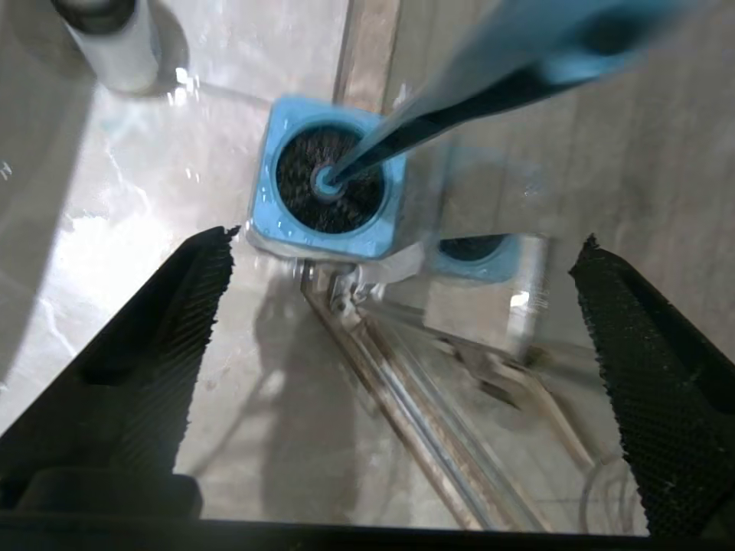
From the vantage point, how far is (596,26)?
93mm

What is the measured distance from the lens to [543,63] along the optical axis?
0.103m

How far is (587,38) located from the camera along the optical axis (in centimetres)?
9.5

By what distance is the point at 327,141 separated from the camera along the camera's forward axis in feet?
1.091

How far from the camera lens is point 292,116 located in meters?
0.322

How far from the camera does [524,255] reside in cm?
21.1

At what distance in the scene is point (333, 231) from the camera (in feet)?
1.114

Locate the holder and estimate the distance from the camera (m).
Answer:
[323,238], 0.333 m
